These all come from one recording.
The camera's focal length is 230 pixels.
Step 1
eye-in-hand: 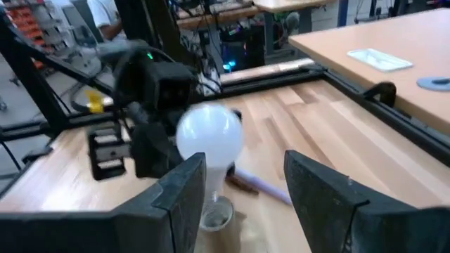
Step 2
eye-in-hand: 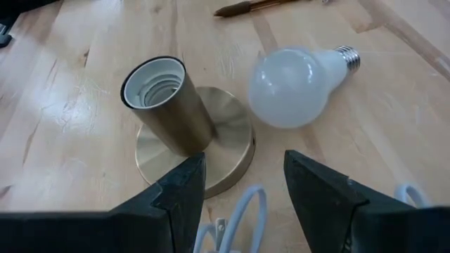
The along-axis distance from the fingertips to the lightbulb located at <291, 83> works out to 2 inches.
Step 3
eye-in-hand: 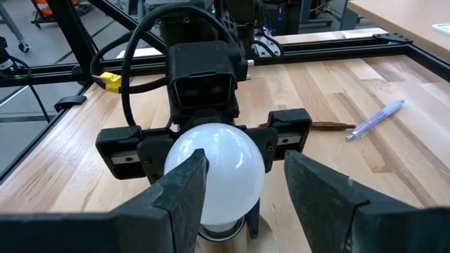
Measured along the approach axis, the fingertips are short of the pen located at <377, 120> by 9 inches.
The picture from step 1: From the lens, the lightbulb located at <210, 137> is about 7 inches away.
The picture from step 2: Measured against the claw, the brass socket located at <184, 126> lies left.
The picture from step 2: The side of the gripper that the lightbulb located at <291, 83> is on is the right.
